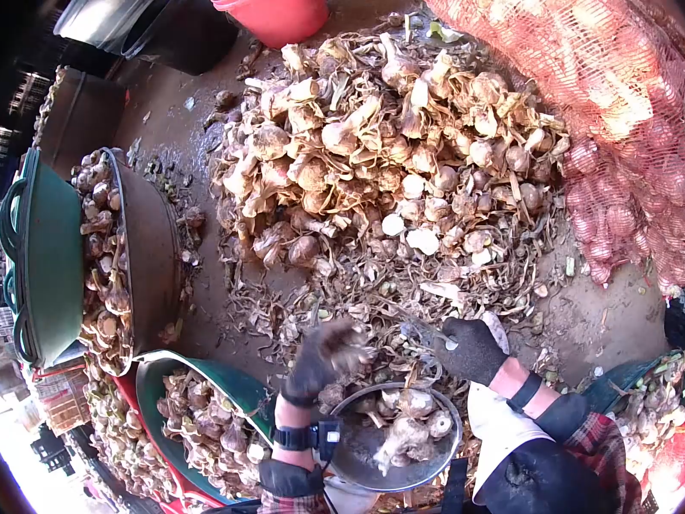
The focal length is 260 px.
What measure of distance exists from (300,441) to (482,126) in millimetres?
554

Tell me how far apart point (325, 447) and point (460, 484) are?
0.703 ft

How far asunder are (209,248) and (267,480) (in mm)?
530

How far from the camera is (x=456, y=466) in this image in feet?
0.961

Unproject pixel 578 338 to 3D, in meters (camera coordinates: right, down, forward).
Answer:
(0.509, 0.174, 0.376)

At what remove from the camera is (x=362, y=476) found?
1.409 ft

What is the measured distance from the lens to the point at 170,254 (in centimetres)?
57.3

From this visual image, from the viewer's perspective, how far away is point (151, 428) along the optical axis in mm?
507

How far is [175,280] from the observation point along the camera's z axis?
1.962 feet

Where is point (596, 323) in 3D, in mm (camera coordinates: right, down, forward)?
(561, 143, 362)

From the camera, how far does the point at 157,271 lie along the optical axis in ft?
1.679

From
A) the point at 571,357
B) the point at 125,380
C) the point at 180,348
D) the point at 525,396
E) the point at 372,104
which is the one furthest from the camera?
the point at 180,348

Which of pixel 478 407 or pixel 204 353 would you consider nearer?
pixel 478 407

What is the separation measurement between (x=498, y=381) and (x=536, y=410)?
7.0 centimetres

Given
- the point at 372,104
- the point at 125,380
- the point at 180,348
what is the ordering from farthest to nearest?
the point at 180,348 → the point at 125,380 → the point at 372,104

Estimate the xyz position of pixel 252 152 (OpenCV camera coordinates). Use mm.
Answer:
(-157, -181, 413)

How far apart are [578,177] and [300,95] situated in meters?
0.516

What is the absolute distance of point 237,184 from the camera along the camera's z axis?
1.371ft

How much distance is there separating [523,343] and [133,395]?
101.1 centimetres

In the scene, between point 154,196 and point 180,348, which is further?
point 180,348

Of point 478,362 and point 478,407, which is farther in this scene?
point 478,407

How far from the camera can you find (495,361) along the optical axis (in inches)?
11.08

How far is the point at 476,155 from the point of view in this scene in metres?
0.360
